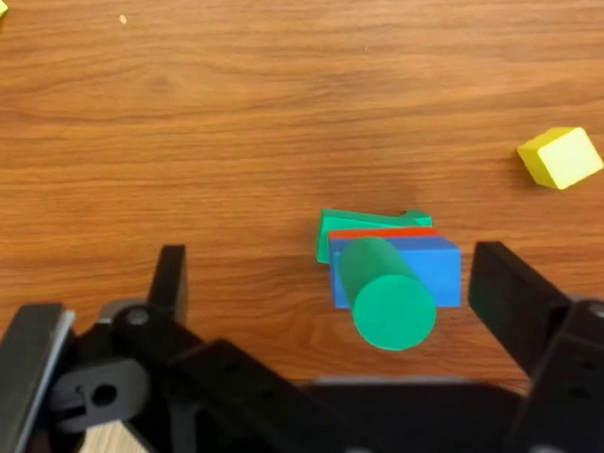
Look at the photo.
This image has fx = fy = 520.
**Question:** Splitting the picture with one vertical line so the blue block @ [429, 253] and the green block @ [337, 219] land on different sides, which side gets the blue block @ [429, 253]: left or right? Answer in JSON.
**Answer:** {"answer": "right"}

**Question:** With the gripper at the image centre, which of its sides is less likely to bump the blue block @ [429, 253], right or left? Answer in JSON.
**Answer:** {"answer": "left"}

